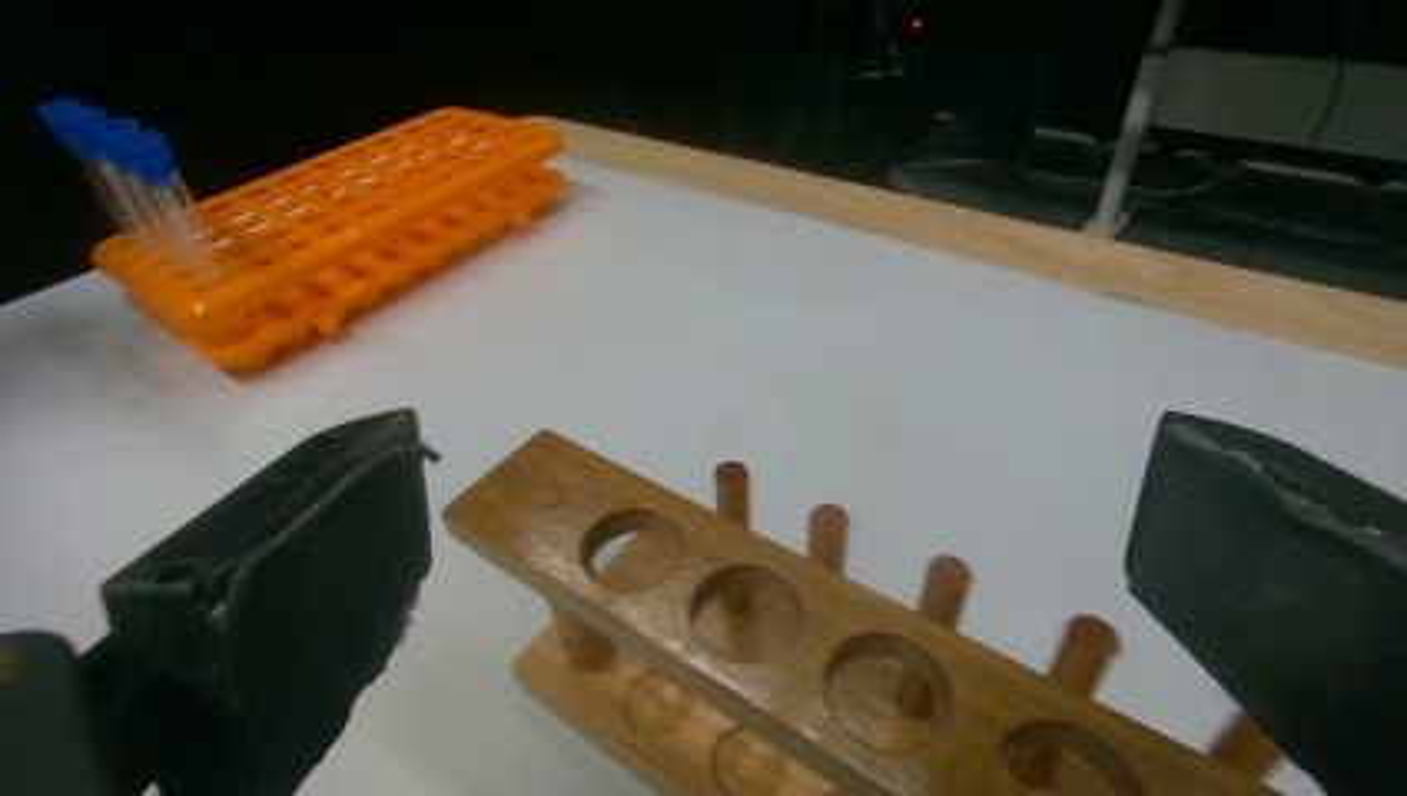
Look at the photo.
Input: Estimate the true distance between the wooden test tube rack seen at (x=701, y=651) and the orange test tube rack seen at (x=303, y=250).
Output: 325 millimeters
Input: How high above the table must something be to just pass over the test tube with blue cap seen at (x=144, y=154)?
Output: 118 millimeters
